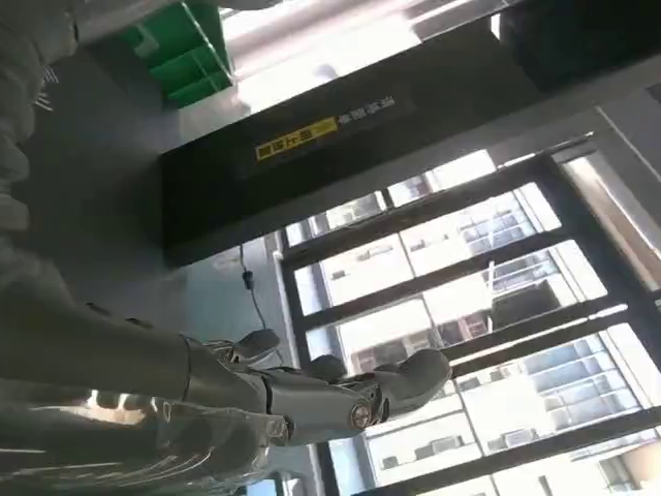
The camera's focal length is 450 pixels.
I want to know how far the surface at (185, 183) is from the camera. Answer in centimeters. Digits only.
47.4
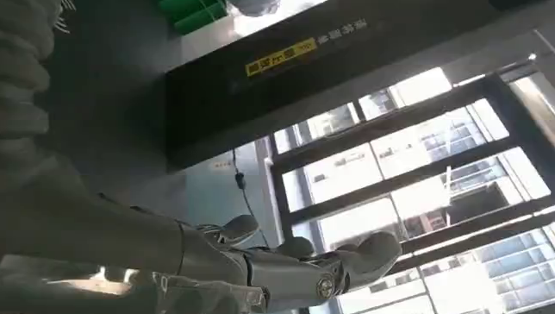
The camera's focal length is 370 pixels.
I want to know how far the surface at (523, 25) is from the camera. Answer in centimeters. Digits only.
35.7
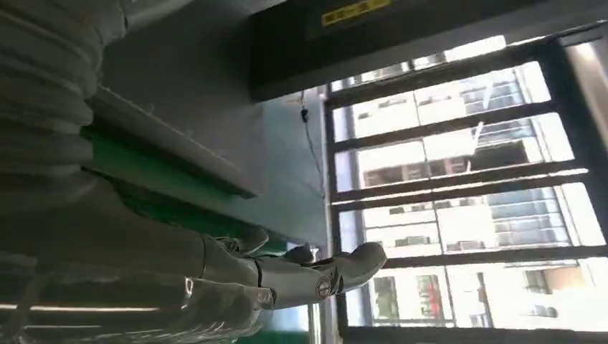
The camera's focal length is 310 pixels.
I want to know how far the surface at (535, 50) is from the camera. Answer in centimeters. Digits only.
209.9
